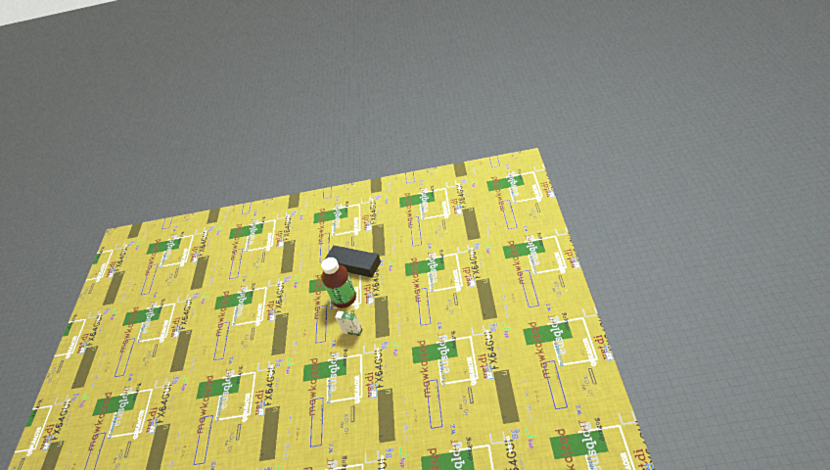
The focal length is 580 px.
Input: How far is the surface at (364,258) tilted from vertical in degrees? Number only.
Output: 90
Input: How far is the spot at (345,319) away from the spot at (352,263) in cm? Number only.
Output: 16.2
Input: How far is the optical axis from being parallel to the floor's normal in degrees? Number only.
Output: 44
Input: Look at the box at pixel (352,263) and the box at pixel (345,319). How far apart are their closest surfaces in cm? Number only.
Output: 12.7
